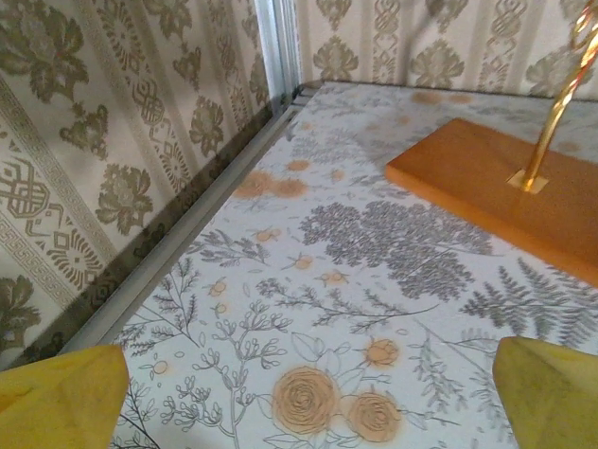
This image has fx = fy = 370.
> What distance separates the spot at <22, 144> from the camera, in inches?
Somewhere near 10.2 inches.
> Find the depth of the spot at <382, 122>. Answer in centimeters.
44.1 centimeters.
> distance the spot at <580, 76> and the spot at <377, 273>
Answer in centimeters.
It's about 20.0 centimeters.
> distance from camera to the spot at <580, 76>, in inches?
Estimated at 10.0 inches.
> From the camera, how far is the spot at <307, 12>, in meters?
About 0.507 meters from the camera.
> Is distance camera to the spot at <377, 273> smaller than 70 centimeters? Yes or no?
Yes
